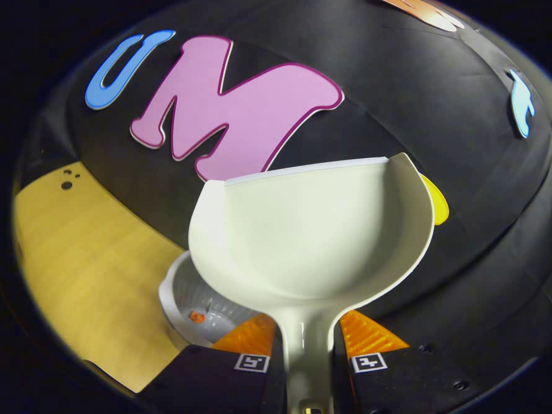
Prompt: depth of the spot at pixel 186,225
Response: The depth is 45.7 cm.

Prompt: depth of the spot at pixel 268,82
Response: The depth is 25.8 cm.

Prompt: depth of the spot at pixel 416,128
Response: The depth is 24.2 cm.

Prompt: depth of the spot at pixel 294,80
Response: The depth is 24.9 cm.

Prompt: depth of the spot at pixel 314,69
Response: The depth is 23.3 cm.

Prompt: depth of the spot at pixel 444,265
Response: The depth is 36.1 cm.

